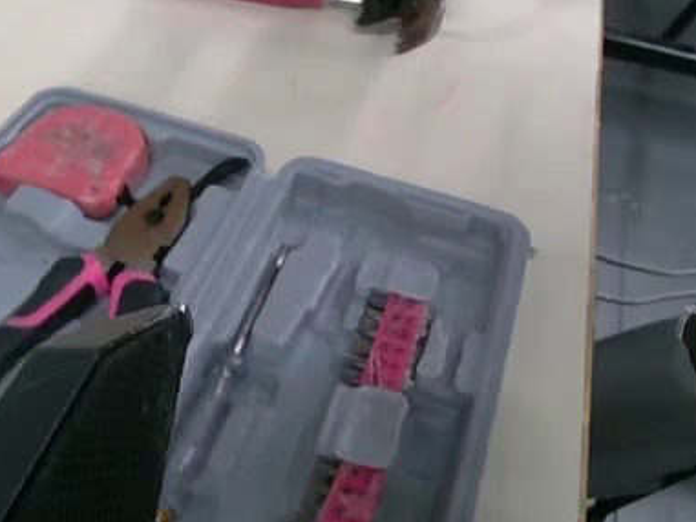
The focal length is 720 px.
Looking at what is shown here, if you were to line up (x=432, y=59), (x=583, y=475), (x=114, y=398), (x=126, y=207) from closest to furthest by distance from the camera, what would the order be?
1. (x=114, y=398)
2. (x=583, y=475)
3. (x=126, y=207)
4. (x=432, y=59)

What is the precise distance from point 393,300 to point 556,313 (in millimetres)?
79

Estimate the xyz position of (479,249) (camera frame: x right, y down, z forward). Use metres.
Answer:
(0.061, -0.006, 0.330)

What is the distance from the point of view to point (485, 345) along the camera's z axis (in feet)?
0.95

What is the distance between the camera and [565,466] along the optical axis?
0.27 metres

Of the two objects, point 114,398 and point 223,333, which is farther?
point 223,333

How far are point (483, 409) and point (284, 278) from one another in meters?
0.10

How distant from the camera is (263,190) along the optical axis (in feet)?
1.08

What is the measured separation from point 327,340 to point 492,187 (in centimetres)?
13.3

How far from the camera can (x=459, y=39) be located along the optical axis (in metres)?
0.45

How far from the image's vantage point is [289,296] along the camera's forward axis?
29.7cm

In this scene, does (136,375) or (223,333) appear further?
(223,333)

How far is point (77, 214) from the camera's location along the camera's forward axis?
31.2 cm

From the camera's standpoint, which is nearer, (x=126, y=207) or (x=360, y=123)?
(x=126, y=207)

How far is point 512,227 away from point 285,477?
6.03 inches

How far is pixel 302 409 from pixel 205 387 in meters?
0.04

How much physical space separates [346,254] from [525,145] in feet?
0.46

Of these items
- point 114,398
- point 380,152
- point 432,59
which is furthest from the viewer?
point 432,59

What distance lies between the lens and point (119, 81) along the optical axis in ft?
1.28

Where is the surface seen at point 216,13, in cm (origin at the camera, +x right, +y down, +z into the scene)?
(-7.9, -15.0, 44.0)

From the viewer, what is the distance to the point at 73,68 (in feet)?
1.29

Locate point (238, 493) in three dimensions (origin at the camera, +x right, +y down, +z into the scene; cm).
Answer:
(-3.8, 8.0, 24.7)

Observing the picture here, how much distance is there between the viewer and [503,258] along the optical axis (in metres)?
0.32
